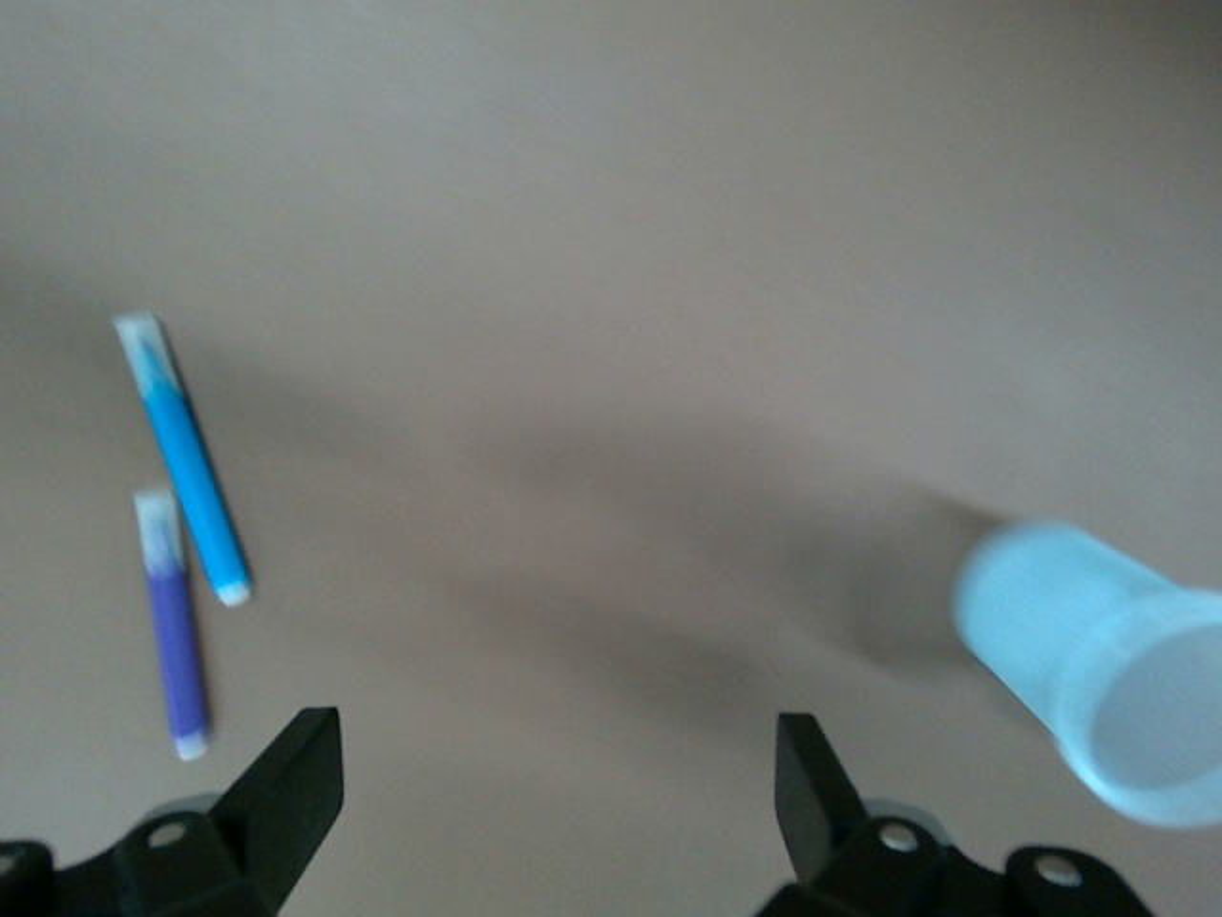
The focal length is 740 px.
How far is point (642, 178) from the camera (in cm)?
31.4
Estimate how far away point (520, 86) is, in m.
0.304
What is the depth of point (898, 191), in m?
0.317
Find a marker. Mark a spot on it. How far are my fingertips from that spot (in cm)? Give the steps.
Where the fingertips would meet: pixel (566, 730), depth ≈ 16.4 cm
Marker: pixel (172, 419), depth ≈ 32.6 cm
Forward = object depth - fingertip depth = 32.6 - 16.4 = 16.2 cm
Right of the fingertips ≈ -18.6 cm
Down from the fingertips ≈ -7.8 cm
Distance = √(forward² + right² + down²) = √(16.2² + (-18.6)² + (-7.8)²) = 25.9 cm
